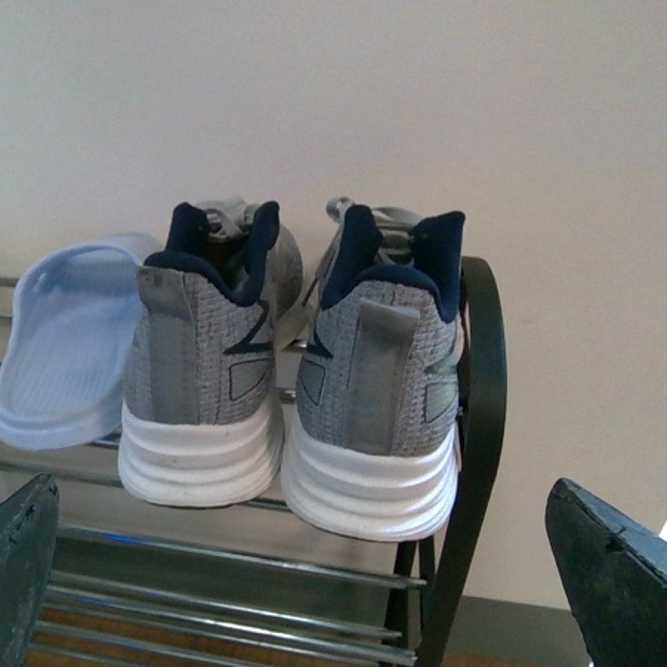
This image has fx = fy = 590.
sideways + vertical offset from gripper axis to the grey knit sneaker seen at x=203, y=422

3.0 cm to the left, 8.0 cm down

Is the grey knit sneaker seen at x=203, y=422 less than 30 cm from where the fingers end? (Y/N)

Y

